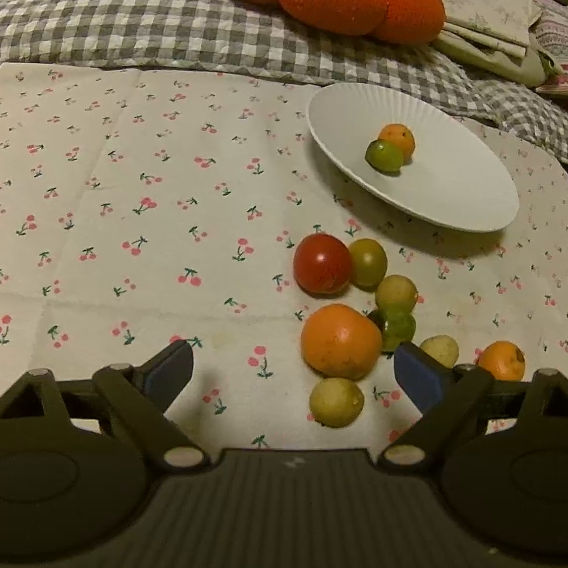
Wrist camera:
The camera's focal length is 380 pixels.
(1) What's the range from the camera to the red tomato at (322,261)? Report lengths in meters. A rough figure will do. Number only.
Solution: 0.22
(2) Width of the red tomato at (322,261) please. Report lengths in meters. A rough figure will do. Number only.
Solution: 0.03
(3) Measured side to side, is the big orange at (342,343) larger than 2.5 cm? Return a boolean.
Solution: True
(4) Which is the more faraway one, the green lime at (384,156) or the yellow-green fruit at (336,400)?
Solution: green lime
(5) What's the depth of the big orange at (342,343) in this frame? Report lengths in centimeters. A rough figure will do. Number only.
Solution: 18
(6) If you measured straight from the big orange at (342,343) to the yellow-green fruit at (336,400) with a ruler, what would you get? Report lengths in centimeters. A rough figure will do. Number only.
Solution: 3
